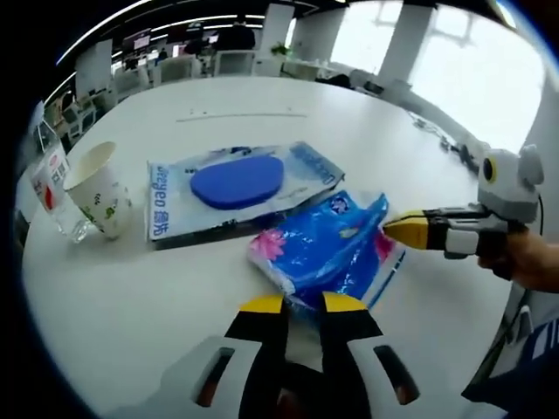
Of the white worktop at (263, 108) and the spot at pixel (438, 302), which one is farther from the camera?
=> the white worktop at (263, 108)
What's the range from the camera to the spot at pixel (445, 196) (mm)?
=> 302 mm
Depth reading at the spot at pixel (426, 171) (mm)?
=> 351 mm
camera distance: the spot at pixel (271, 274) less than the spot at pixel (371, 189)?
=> yes
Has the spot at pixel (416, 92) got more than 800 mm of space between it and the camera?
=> yes
